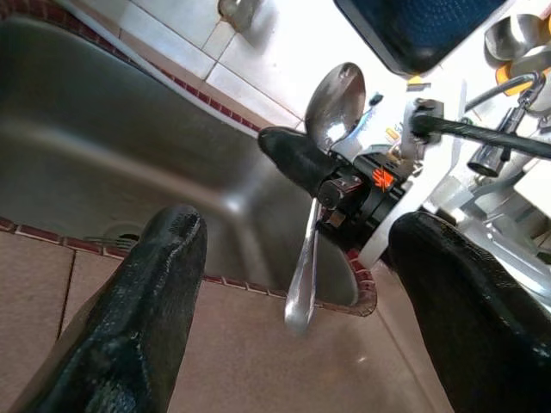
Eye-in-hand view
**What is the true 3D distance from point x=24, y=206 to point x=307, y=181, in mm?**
Looks like 311 millimeters.

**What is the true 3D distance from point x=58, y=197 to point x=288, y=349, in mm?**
Looks like 324 millimeters.

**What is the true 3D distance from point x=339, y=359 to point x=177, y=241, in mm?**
Looks like 217 millimeters.

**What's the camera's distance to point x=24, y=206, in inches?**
13.8 inches.

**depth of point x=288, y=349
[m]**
0.223 meters from the camera.

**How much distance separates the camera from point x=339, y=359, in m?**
Somewhere near 0.254 meters.

